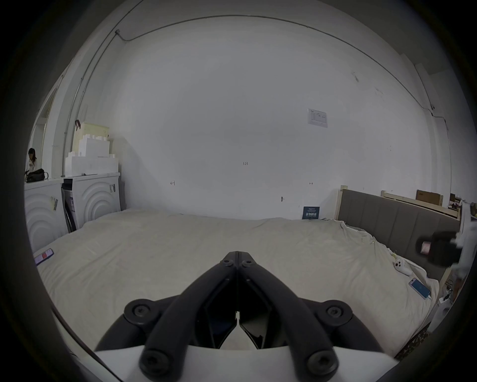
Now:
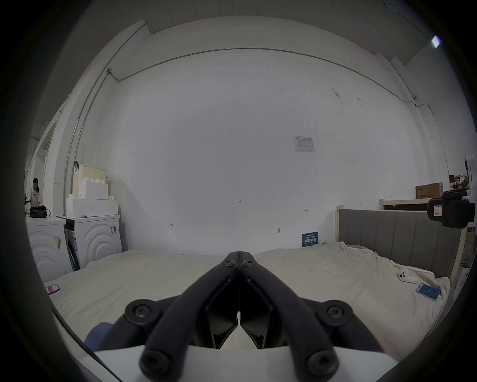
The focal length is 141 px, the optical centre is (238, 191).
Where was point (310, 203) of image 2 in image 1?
[315, 177]
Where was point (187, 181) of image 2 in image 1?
[194, 139]
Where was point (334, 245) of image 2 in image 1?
[334, 223]
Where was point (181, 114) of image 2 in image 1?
[194, 72]
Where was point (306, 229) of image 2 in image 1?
[309, 202]
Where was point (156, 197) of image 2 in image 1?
[159, 154]
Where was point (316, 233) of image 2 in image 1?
[317, 208]
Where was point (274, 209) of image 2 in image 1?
[280, 177]
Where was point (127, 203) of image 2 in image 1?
[128, 161]
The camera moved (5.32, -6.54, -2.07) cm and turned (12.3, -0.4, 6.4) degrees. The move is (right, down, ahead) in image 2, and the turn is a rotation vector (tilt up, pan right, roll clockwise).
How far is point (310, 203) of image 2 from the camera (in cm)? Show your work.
In image 1: (315, 177)
Lens distortion: too large to triangulate
Estimated depth ≈ 119.6 cm
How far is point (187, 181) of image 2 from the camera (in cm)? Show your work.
In image 1: (194, 139)
Lens distortion: small
With the camera's turn undone = (194, 139) rotated by (-12.3, 0.4, -6.4) degrees = (194, 176)
Disparity in x = 194 - 187 = 7 px, too small to triangulate
Estimated depth ≈ 122.6 cm
